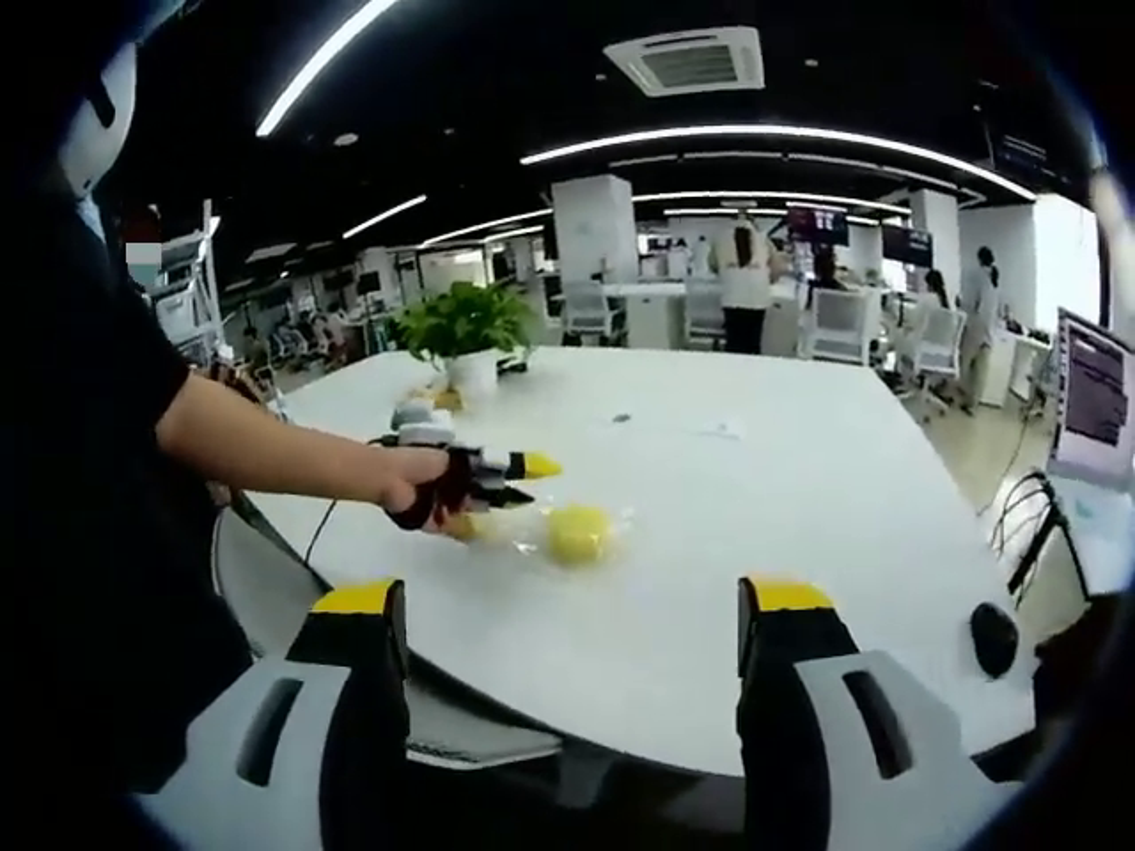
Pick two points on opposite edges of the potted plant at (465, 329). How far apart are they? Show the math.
Real span ≈ 26.4 cm
Edge pixels: (437, 364), (500, 287)
Apparent span = sqrt((500 - 437)^2 + (364 - 287)^2) = 99 px
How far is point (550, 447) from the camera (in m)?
0.703
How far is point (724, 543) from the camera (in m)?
0.415
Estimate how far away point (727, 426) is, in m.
0.695
